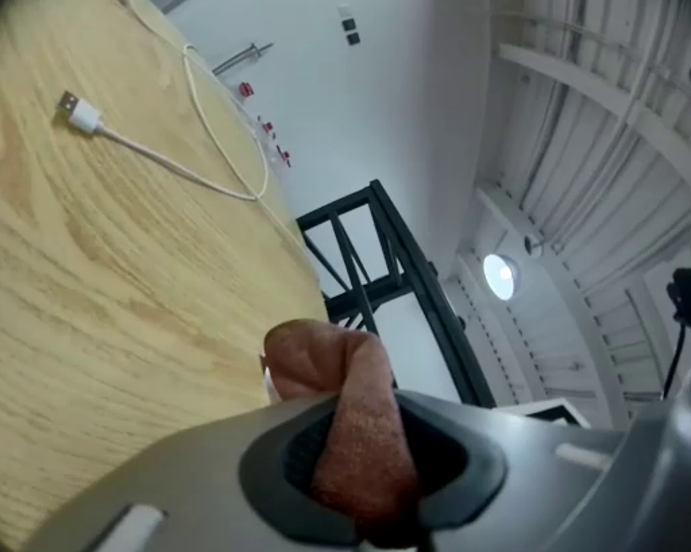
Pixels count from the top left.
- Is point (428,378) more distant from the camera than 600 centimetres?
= no
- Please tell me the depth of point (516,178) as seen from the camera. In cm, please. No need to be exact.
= 177
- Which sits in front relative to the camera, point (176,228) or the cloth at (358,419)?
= cloth at (358,419)
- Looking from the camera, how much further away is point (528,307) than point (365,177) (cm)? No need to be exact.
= 34
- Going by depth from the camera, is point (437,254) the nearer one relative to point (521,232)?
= no
